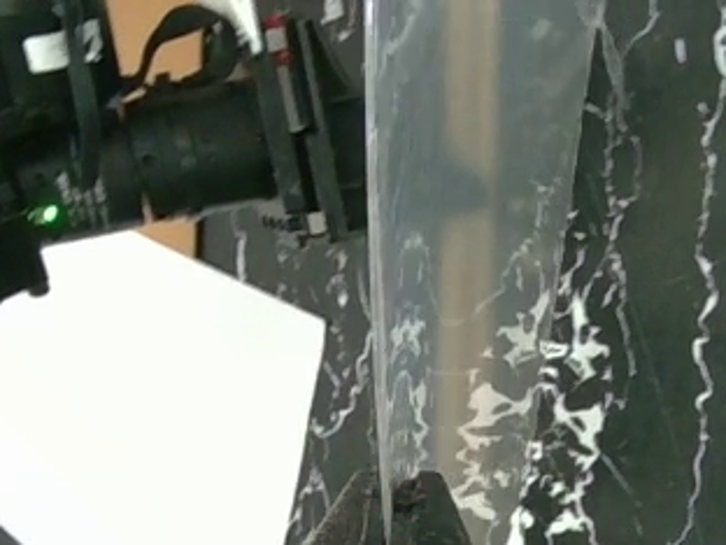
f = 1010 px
Which one is less deep in the scene, the spot at pixel 543,529 or the spot at pixel 12,483? The spot at pixel 543,529
In three-dimensional space, how far apart are the spot at pixel 73,143 and the spot at pixel 543,529? ~28.0 centimetres
Estimate the distance that separates the spot at pixel 12,483 and the spot at pixel 694,429. ~63.4 centimetres
How far is the spot at pixel 694,429 from me, looking through this camera? ~43.1 centimetres
Could you estimate how far the spot at pixel 634,140 is from the camera? ~45.4 centimetres
How much more depth does the spot at pixel 129,252 have than the spot at pixel 73,143? ~30.4 centimetres
What's the range from the camera to the spot at pixel 545,529? ~48.6 centimetres
Tell me the distance between the spot at pixel 545,529 and the spot at pixel 129,252. ~38.3 centimetres
